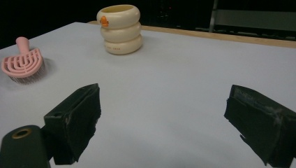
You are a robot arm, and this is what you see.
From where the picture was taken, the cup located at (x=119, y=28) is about 34.0 centimetres away.
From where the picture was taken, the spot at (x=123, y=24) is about 33.1 centimetres away.
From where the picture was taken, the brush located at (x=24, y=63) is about 32.1 centimetres away.
